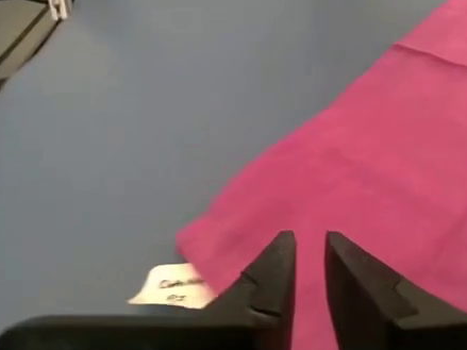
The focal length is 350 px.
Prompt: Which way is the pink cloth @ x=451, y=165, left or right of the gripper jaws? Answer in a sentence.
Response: To grasp the pink cloth @ x=451, y=165, the jaws have to slide right.

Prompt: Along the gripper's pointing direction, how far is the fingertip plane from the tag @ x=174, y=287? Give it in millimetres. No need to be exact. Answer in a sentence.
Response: The tag @ x=174, y=287 lies ahead of the gripper tips, along the gripper axis, by 51 mm.

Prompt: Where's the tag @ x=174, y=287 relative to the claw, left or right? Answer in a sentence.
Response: To reach the tag @ x=174, y=287, the hand has to go left.

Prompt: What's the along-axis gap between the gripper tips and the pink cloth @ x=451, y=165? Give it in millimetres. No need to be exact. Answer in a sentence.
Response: For the fingertips to be even with the pink cloth @ x=451, y=165, the arm must advance 96 mm.

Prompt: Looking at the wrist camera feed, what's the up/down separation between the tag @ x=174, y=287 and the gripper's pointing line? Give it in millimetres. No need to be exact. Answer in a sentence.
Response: Aligning the fingers with the tag @ x=174, y=287, as seen in the wrist camera, takes a vertical move of 57 mm down.

